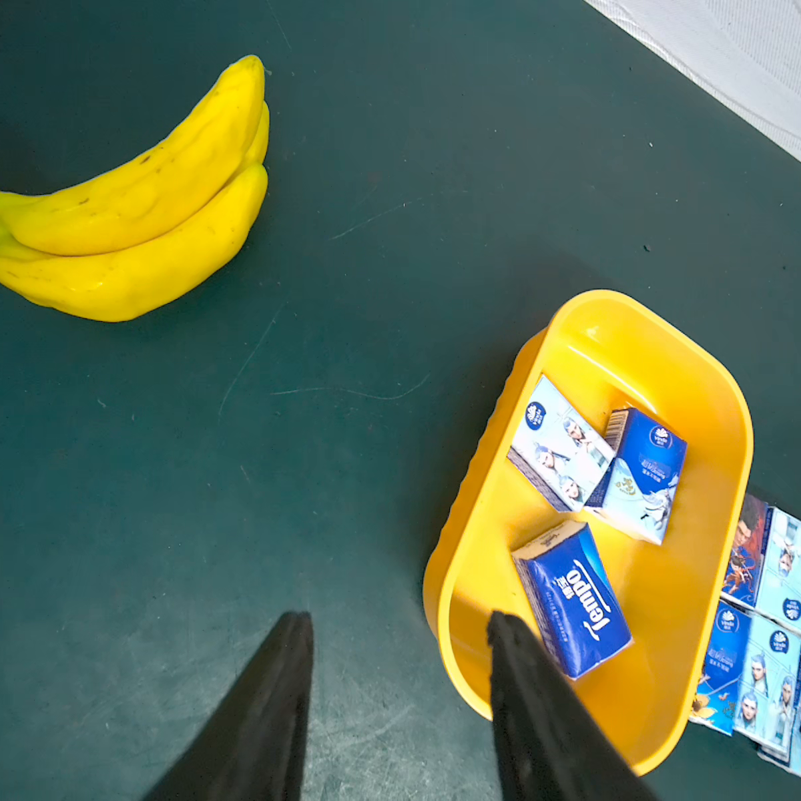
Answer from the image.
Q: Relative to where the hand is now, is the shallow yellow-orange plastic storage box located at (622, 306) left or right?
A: right
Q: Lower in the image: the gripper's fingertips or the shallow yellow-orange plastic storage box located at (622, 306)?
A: the gripper's fingertips
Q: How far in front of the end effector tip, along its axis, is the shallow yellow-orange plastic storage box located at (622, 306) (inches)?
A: 8.7
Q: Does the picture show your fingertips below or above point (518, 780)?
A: above
